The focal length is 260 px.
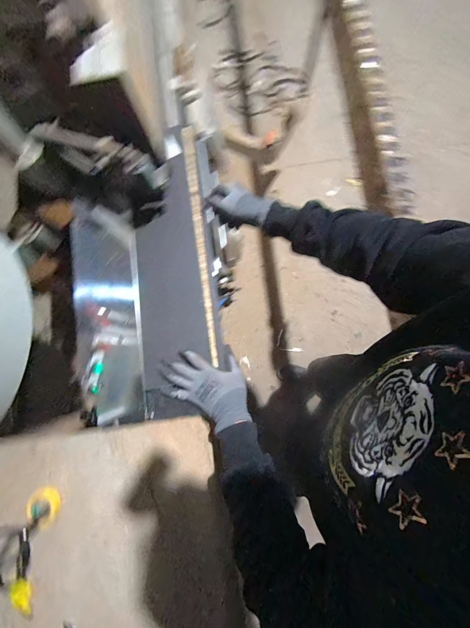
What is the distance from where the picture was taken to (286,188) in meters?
1.67

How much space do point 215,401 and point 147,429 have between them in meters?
0.18

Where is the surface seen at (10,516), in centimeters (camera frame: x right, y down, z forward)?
(-47.5, 42.9, 54.8)

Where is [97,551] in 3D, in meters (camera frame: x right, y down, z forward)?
(-0.272, 0.468, 0.510)

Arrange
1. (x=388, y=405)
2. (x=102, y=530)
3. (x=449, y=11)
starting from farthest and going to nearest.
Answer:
1. (x=449, y=11)
2. (x=102, y=530)
3. (x=388, y=405)

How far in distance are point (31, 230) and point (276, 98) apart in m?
1.77

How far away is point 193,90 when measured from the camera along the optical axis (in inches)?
26.65

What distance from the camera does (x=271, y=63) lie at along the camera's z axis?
1691 mm

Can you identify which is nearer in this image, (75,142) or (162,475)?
(75,142)

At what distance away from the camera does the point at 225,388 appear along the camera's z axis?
483mm

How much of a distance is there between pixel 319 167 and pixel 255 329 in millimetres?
1055

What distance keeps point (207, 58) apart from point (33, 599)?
245.8cm

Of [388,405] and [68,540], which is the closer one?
[388,405]

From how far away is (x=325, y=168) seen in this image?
5.105 ft

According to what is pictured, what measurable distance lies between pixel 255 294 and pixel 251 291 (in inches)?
1.13

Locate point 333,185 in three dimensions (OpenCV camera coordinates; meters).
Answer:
(0.619, -0.807, 1.624)

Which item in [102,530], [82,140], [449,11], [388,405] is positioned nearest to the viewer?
[388,405]

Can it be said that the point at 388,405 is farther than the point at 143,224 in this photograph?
No

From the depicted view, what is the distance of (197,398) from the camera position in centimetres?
50.1

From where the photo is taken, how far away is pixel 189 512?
1.720 ft

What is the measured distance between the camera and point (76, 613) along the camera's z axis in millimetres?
510

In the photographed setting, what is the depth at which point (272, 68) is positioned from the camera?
1.68 meters

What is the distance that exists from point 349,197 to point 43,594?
2.07m
